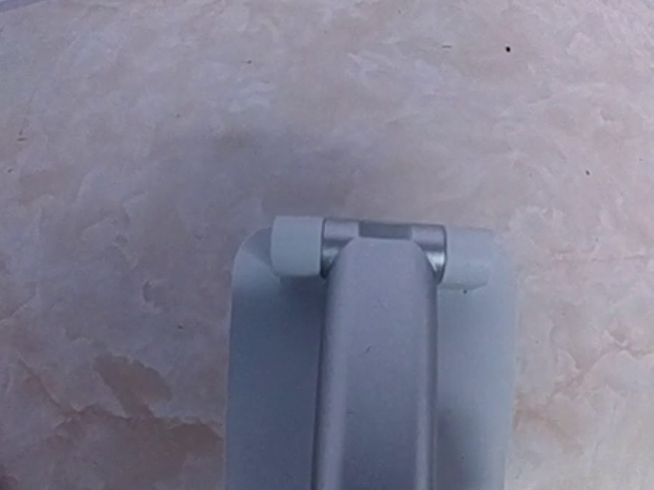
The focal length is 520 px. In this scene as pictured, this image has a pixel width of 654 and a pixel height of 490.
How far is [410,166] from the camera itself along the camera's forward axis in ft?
0.64

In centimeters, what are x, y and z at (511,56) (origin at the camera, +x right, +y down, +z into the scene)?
(8.6, -9.0, 22.4)

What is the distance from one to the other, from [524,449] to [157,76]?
20.6cm

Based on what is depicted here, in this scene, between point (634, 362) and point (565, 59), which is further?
point (565, 59)

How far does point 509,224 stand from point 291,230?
11.4cm

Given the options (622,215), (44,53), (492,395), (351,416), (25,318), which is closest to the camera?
(351,416)

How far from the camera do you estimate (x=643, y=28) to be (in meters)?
0.24

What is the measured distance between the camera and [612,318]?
0.572ft

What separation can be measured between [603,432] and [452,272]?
0.360 ft

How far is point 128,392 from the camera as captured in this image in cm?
15.7

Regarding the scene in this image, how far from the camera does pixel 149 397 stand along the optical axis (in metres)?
0.16

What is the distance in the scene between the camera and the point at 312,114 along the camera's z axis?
0.20 meters

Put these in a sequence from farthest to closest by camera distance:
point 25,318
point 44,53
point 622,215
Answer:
point 44,53 → point 622,215 → point 25,318

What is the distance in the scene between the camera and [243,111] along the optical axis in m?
0.20

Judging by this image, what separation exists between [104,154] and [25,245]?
4.7 cm

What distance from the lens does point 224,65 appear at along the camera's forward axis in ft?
0.69

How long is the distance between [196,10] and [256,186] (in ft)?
0.34

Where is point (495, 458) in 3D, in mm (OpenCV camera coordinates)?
(38, 48, 106)

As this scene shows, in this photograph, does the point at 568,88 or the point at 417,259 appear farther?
the point at 568,88

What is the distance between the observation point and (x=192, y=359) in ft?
0.53

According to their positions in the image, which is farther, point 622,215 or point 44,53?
point 44,53

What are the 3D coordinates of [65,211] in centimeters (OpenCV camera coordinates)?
(-10.1, -1.4, 18.2)

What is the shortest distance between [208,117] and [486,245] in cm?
13.6
